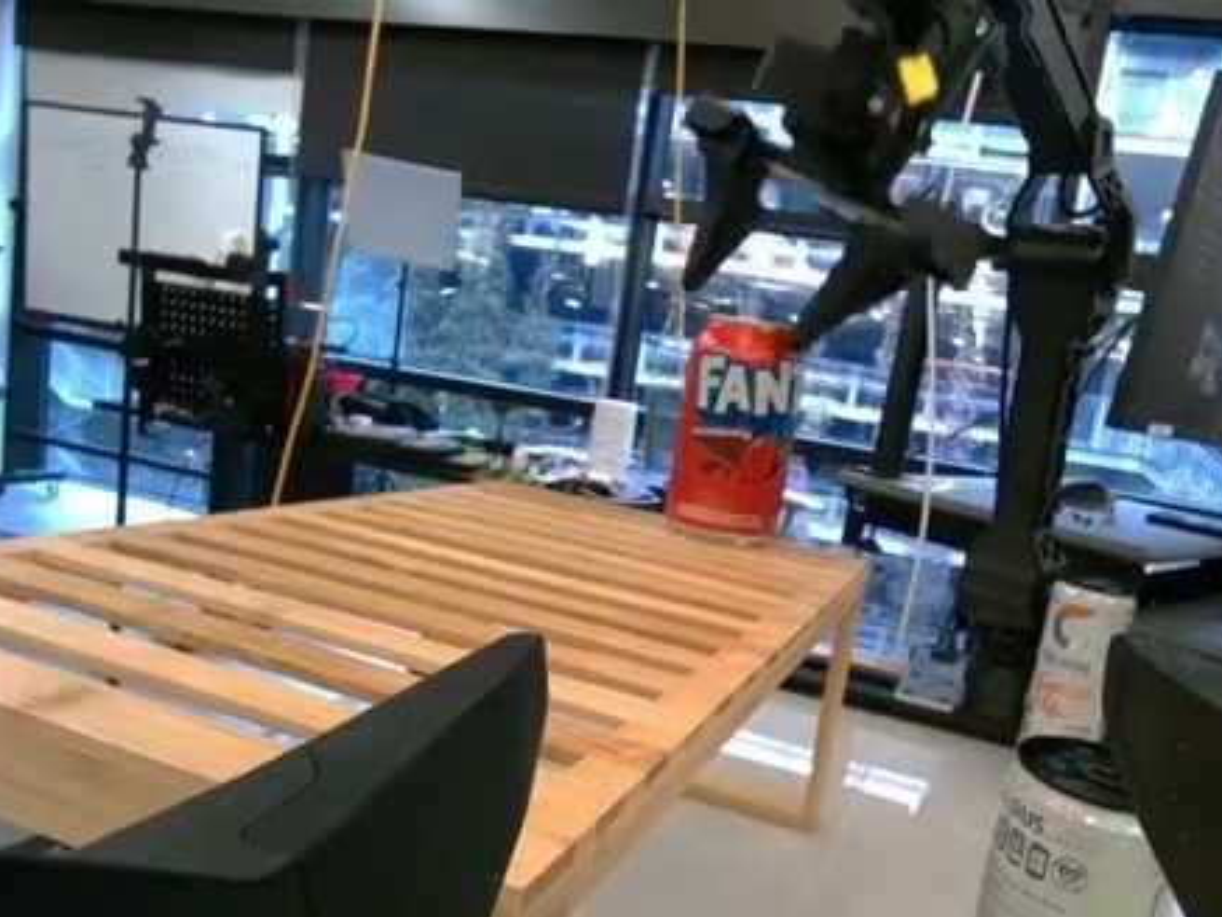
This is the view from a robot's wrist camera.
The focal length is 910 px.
the red-sided can width across: 62 millimetres
measured depth of the red-sided can: 491 millimetres
the red-sided can span: 116 millimetres
